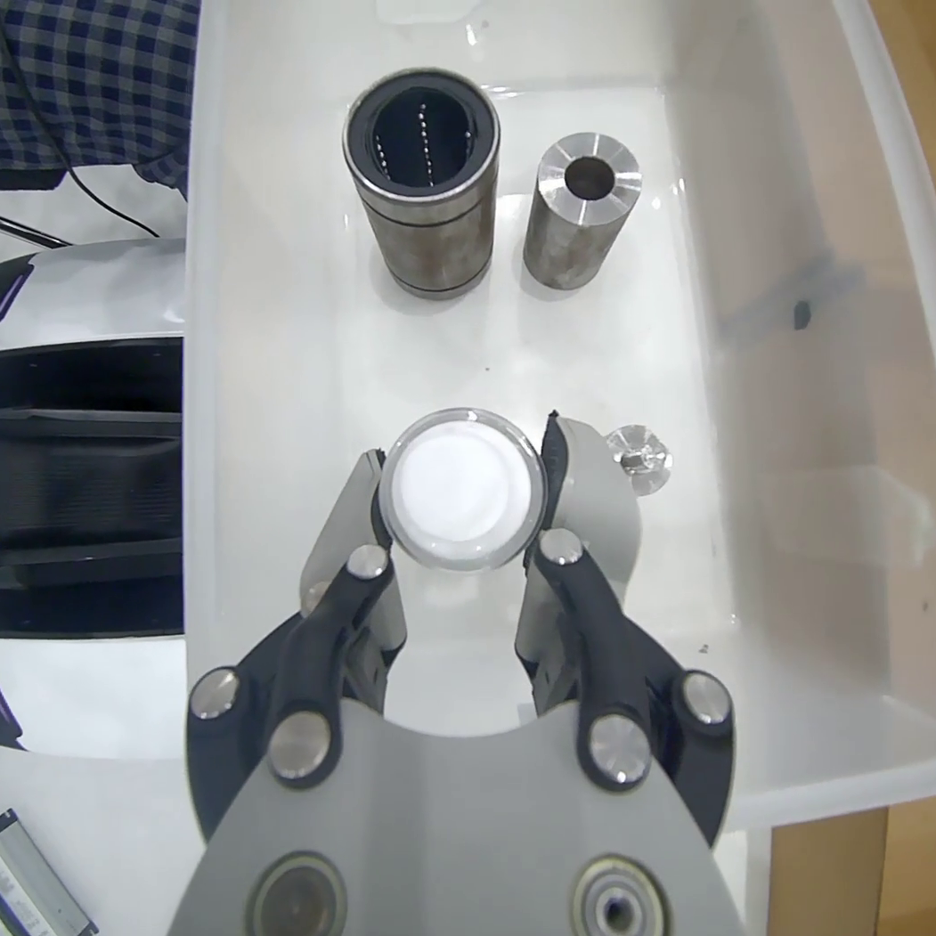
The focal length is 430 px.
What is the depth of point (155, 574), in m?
0.52
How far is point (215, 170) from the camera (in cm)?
10.8
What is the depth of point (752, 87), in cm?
15.2
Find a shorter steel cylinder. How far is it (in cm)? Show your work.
Pixel: (590, 181)
Edges: (538, 280), (610, 137)
Apparent span = sqrt((610 - 538)^2 + (280 - 137)^2) = 160 px
Real span: about 6.1 cm
Depth = focal length * real span / apparent span = 430 * 6.1 / 160 = 16.4 cm
